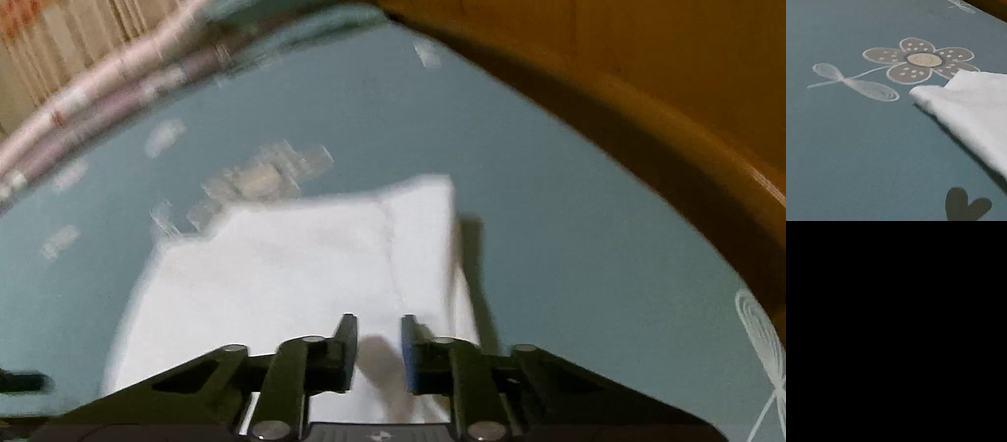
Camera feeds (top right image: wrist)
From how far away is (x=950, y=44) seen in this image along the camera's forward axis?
45.6 cm

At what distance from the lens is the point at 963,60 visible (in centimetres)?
41.2

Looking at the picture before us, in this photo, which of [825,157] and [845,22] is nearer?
[825,157]

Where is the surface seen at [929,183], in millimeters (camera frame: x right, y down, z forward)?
(26, 57, 220)

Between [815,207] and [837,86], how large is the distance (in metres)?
0.162

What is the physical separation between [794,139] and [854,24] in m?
0.301

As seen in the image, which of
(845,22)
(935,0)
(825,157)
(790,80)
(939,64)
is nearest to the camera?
(825,157)

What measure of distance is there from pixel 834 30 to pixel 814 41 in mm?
56

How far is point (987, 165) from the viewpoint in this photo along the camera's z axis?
0.240 meters

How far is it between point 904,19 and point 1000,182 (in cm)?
40.3

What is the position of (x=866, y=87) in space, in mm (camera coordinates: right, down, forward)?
(-34, -27, 328)

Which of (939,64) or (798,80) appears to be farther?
(939,64)

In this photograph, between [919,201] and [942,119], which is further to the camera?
[942,119]

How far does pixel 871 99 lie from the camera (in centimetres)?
30.8

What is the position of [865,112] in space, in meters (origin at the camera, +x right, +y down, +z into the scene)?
(-0.032, 0.001, 0.290)

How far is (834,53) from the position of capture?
394mm

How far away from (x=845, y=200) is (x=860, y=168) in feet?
0.108

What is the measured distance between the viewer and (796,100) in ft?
0.980

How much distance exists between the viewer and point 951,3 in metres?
0.668

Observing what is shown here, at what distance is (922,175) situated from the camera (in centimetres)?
22.7

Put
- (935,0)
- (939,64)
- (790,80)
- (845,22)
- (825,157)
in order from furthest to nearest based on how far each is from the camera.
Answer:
1. (935,0)
2. (845,22)
3. (939,64)
4. (790,80)
5. (825,157)

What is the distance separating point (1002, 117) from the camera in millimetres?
257

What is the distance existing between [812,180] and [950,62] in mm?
262
